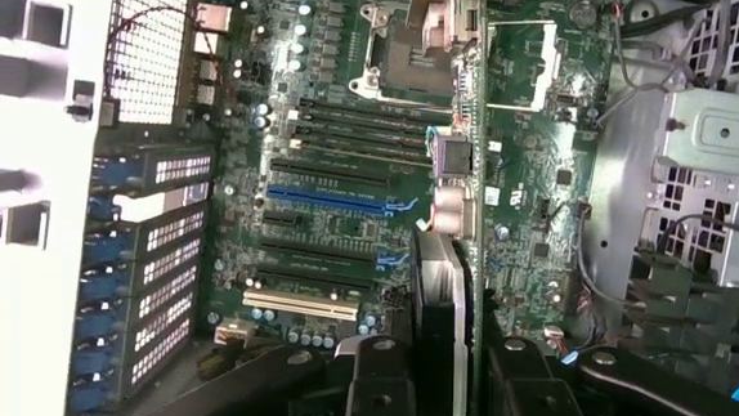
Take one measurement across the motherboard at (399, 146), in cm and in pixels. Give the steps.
True span: about 29.6 cm
Edges: (202, 122), (591, 170)
Span in the image = sqrt((591 - 202)^2 + (170 - 122)^2) = 392 px
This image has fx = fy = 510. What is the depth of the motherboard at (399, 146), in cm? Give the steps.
Distance from the camera = focal length * true span / span in the image = 510 * 29.6 / 392 = 38.5 cm
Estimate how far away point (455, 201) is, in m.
0.143
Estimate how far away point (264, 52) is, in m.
0.378
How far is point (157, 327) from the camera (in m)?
0.321
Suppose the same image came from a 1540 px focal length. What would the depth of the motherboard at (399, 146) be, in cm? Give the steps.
Distance from the camera = focal length * true span / span in the image = 1540 * 29.6 / 392 = 116.3 cm
